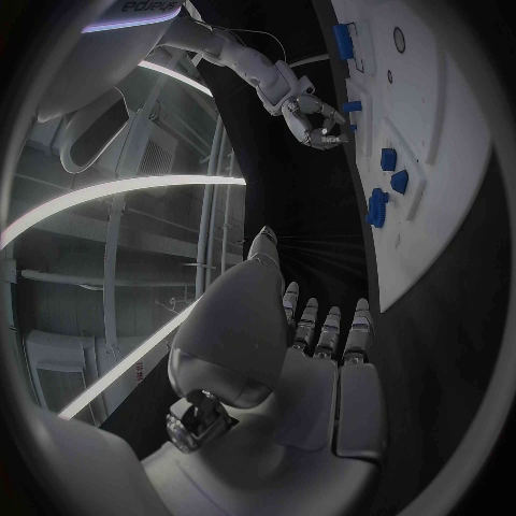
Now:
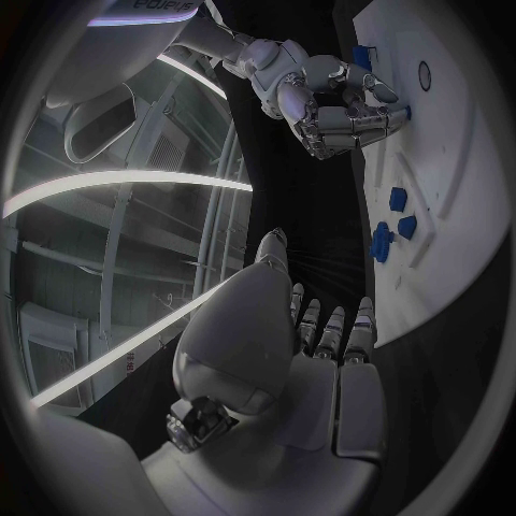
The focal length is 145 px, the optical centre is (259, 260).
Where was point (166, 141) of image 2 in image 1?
[154, 146]
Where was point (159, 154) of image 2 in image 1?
[149, 160]
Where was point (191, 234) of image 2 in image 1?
[188, 236]
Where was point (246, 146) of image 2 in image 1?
[236, 140]
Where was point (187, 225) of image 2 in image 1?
[183, 227]
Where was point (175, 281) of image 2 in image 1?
[176, 284]
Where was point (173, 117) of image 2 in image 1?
[159, 121]
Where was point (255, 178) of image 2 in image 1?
[247, 171]
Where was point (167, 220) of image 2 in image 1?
[162, 225]
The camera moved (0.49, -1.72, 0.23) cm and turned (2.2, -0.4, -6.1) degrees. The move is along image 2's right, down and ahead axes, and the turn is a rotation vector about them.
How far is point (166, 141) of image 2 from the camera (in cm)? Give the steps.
Same point in image 1: (154, 146)
Lens distortion: too large to triangulate
Estimated depth ≈ 175.4 cm
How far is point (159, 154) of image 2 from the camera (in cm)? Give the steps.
Same point in image 1: (149, 160)
Lens distortion: too large to triangulate
Estimated depth ≈ 169.9 cm
